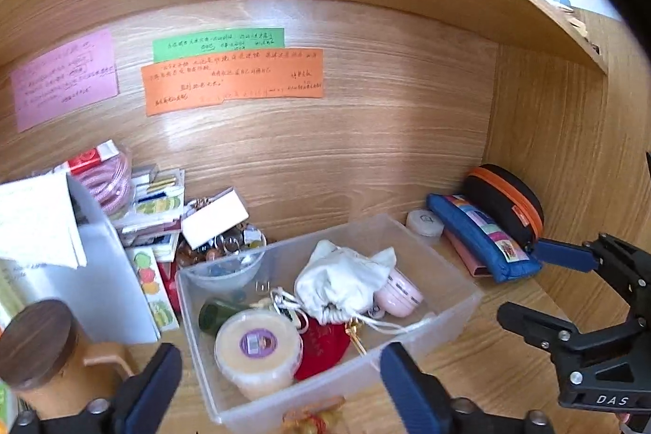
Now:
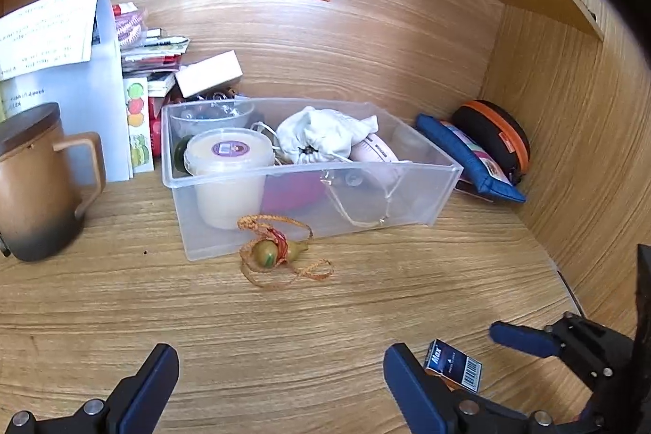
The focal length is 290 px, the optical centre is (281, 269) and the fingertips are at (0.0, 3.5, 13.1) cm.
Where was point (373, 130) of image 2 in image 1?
[392, 266]
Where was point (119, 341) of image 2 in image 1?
out of view
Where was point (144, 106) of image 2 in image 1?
[156, 274]
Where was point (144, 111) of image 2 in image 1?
[156, 279]
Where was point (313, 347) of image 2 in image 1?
out of view
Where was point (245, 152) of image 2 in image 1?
[273, 347]
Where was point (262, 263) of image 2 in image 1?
out of view
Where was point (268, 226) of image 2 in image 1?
[306, 411]
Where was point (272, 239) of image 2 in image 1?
[312, 423]
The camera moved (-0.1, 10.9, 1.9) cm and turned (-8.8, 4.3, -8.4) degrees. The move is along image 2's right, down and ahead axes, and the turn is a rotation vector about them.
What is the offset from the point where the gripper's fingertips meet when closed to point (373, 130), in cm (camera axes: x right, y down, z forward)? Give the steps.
Same point in image 1: (392, 266)
Lens distortion: too large to triangulate
Estimated depth ≈ 26.0 cm
Right of the camera ≈ 9.3 cm
Down from the camera ≈ -14.1 cm
From the fingertips = (right, down, depth) − fingertips = (9.3, -14.1, 26.0) − (0.0, 3.5, 13.1) = (9.3, -17.6, 12.9) cm
Between the fingers? no
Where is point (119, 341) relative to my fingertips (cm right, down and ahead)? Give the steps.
Same point in image 1: out of view, so can't triangulate
Estimated depth ≈ 15.9 cm
Right of the camera ≈ -10.3 cm
Down from the camera ≈ 4.6 cm
From the fingertips = (right, down, depth) − fingertips = (-10.3, 4.6, 15.9) − (0.0, 3.5, 13.1) = (-10.3, 1.1, 2.8) cm
Between the fingers? no
